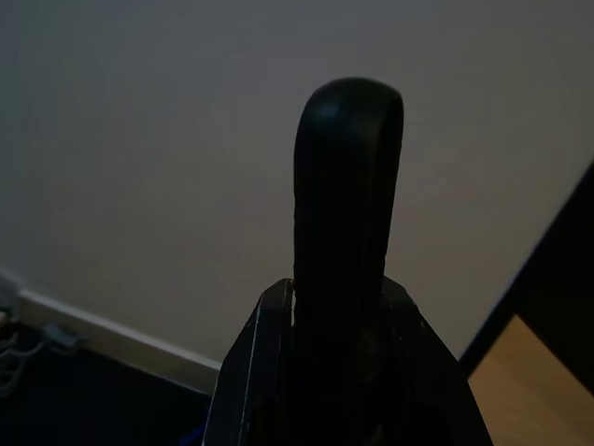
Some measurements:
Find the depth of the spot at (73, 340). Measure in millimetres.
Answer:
Depth: 740 mm.
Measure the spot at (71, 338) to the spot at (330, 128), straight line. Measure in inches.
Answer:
My estimate is 33.4 in.
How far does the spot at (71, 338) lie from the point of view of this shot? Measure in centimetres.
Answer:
74.3 cm from the camera.
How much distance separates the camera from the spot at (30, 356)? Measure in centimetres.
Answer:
Maybe 70.5 cm.
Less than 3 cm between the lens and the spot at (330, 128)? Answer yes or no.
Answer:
No.
